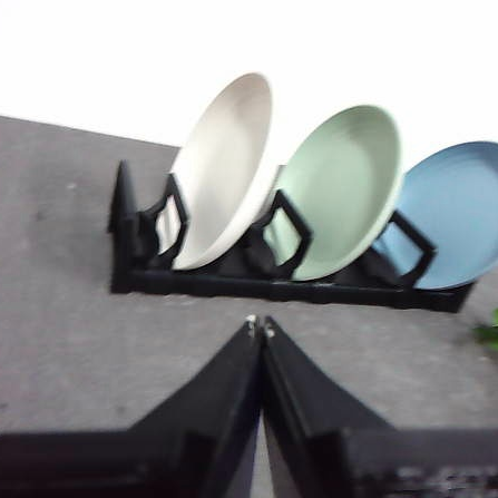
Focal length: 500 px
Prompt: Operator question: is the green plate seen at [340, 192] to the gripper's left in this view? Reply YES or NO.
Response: NO

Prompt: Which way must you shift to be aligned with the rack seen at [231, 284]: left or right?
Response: left

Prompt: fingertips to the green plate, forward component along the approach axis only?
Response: Still 42.2 centimeters.

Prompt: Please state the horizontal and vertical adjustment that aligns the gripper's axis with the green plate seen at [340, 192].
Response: It's 8.6 centimeters to the right and 8.1 centimeters down.

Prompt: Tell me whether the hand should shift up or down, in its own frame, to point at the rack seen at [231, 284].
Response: In the tool frame, pointing straight at the rack seen at [231, 284] requires the gripper to move down.

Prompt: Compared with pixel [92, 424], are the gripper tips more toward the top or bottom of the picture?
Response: The gripper tips are nearer the top of the picture than pixel [92, 424].

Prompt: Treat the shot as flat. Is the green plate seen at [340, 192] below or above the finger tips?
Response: In the shot, the green plate seen at [340, 192] is above the finger tips.

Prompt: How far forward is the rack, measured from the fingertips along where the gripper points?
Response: Roughly 33.6 centimeters.

